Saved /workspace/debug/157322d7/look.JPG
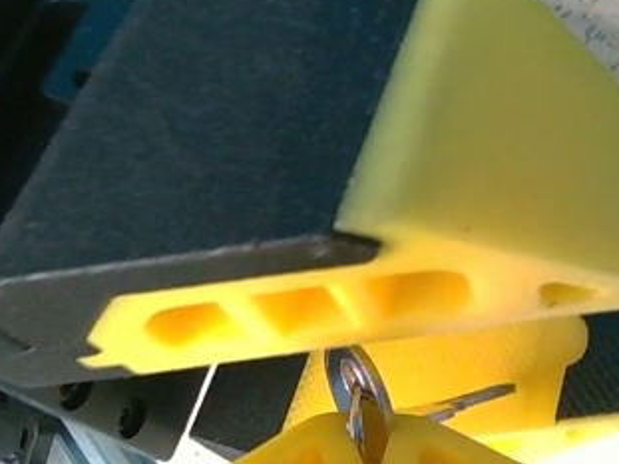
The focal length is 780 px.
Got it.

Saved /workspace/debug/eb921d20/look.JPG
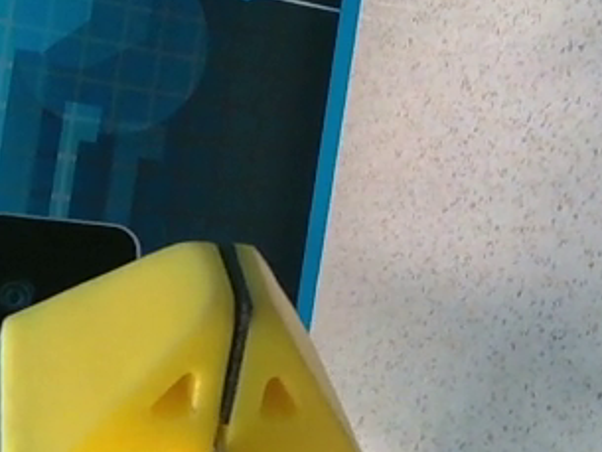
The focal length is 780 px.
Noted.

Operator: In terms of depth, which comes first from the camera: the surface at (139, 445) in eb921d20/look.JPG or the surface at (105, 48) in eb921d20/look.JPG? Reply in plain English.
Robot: The surface at (139, 445) in eb921d20/look.JPG is closest.
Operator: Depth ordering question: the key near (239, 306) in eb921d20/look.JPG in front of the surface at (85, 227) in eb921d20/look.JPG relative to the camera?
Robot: Yes.
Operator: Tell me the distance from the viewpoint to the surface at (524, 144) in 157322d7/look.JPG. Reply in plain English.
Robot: Close to 71 millimetres.
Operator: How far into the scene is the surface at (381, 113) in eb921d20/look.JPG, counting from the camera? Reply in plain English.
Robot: I'd estimate 613 millimetres.
